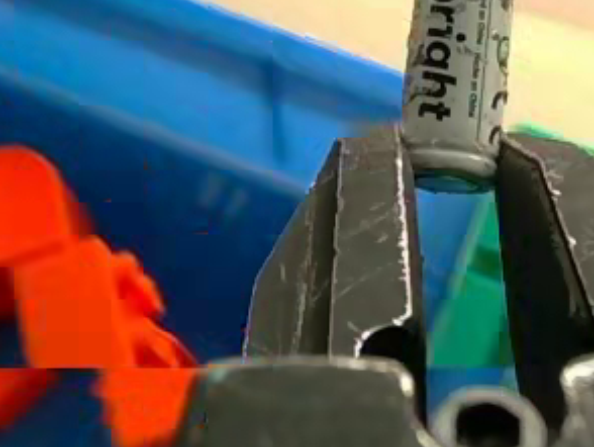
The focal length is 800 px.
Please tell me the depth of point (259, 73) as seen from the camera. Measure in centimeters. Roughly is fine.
approximately 20 cm
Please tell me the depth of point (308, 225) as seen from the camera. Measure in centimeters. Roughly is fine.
approximately 8 cm
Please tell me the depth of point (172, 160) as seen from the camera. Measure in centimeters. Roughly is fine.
approximately 23 cm
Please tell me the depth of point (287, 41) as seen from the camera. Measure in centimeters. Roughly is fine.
approximately 19 cm
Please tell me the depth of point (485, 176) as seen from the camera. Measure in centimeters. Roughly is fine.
approximately 10 cm
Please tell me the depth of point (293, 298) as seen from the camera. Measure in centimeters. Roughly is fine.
approximately 7 cm
